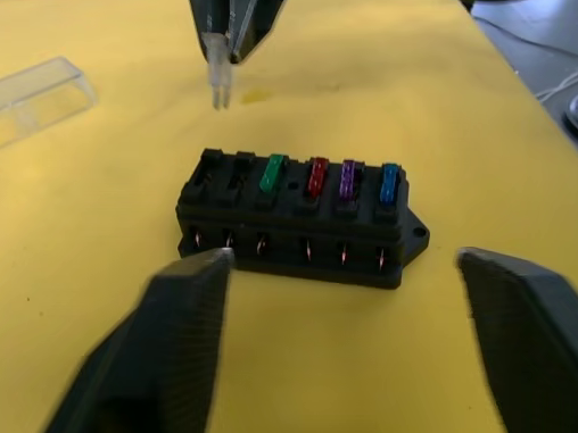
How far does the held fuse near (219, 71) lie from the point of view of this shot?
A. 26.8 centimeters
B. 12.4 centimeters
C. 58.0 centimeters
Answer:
B
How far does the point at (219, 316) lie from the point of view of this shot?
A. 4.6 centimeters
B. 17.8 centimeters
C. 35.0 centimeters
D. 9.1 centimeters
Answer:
D
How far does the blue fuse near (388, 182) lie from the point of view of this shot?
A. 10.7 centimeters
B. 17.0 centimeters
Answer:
B
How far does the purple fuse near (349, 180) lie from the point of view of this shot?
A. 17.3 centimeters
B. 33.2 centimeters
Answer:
A
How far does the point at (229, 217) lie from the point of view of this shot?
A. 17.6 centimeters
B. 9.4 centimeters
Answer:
A
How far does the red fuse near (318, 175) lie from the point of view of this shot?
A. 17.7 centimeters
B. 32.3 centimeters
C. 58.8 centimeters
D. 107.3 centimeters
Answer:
A
